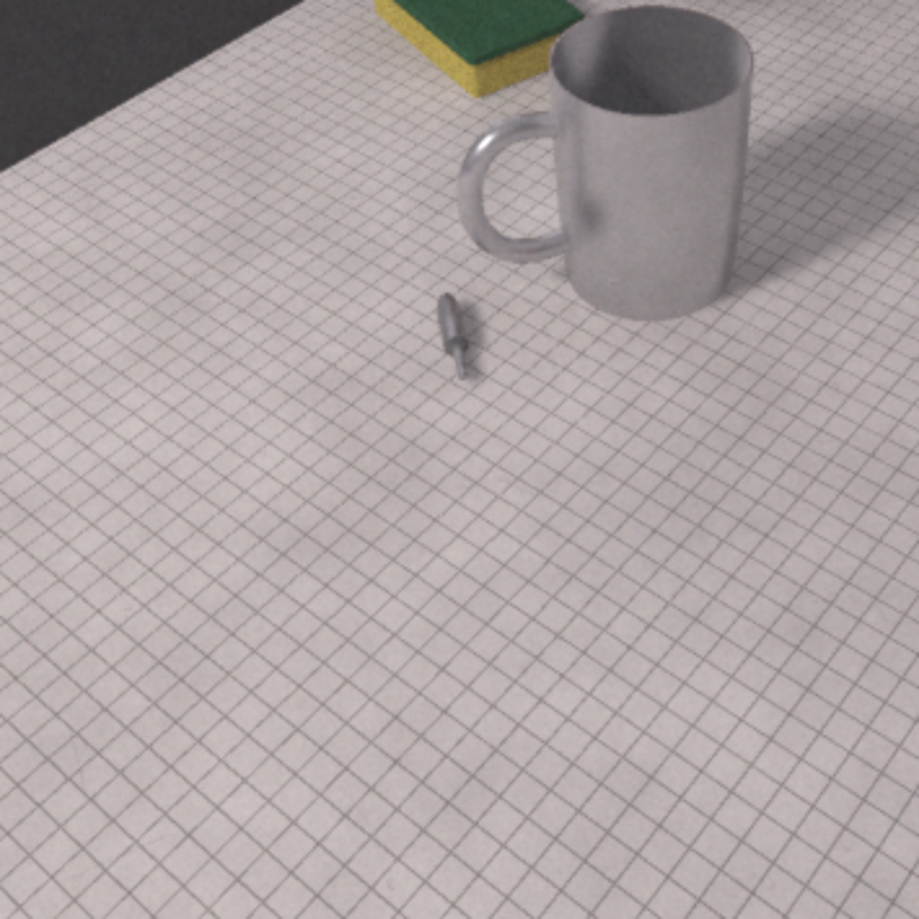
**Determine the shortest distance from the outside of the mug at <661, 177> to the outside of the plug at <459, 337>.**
24 millimetres.

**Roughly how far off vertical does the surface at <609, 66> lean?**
0°.

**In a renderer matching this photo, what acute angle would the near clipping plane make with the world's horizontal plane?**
41°.

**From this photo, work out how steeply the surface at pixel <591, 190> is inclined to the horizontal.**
89°.

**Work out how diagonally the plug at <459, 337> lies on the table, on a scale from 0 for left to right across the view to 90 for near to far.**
81°.

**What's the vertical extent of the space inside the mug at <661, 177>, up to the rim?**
93 millimetres.

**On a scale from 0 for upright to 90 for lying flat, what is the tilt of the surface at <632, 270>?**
3°.

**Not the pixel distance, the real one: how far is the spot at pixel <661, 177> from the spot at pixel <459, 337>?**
103 millimetres.

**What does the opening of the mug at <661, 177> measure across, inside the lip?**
73 millimetres.

